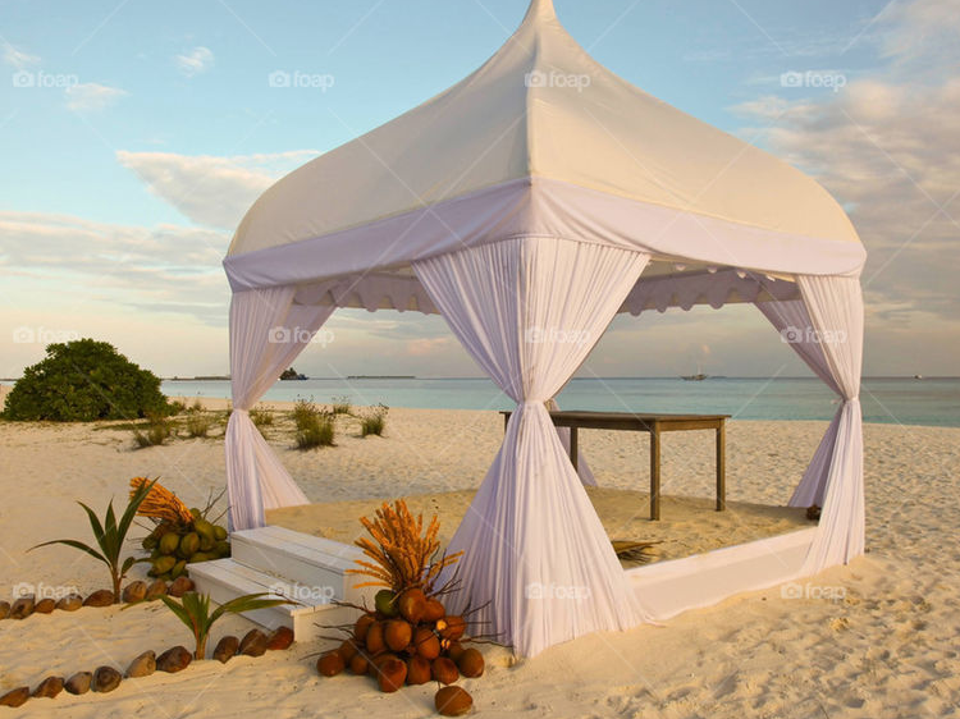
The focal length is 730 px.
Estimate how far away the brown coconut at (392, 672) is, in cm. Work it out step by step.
Endpoints: (390, 655), (390, 693)
Real span ≈ 14.5 cm
Apparent span = 693 − 655 = 38 px
Depth = focal length × real span ÷ apparent span = 730 × 14.5 ÷ 38 = 278.6 cm
